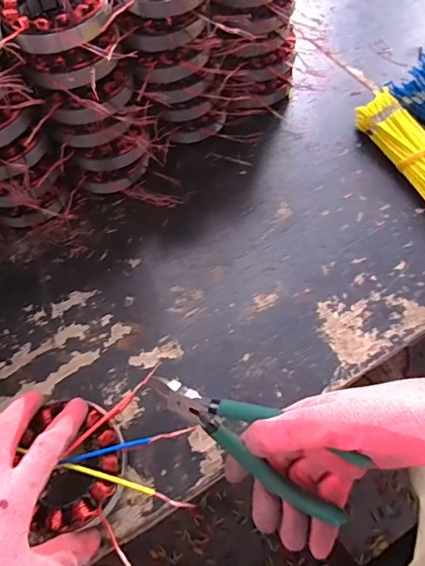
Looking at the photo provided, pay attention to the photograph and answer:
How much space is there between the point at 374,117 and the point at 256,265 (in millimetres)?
211

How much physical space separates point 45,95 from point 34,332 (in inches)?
8.30

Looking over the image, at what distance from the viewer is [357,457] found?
29.6 centimetres

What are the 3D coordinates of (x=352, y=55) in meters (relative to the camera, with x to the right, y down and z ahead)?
(0.174, -0.287, 0.577)

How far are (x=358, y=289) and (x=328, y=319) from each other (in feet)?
0.14

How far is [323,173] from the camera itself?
1.648 ft

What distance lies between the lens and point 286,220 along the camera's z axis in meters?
0.47

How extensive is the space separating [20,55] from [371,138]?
0.36 metres

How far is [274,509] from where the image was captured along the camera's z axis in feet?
1.12

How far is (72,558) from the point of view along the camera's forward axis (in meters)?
0.31

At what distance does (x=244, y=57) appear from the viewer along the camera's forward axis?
491 mm

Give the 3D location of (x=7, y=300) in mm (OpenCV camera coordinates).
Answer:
(-192, 16, 424)

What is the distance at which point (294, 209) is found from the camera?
18.90 inches

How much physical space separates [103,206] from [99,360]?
164 mm

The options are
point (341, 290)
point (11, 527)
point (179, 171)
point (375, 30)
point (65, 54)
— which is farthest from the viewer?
point (375, 30)

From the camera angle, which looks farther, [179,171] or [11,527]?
[179,171]

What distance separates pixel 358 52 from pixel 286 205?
255 millimetres

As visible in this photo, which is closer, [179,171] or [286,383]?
[286,383]

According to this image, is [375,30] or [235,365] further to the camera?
[375,30]

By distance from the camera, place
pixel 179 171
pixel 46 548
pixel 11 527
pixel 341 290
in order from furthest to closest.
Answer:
pixel 179 171
pixel 341 290
pixel 46 548
pixel 11 527

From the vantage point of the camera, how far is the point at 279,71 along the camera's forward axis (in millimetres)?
490

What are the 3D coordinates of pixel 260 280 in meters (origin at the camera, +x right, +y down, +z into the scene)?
(0.044, -0.004, 0.442)

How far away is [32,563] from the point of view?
27.5cm
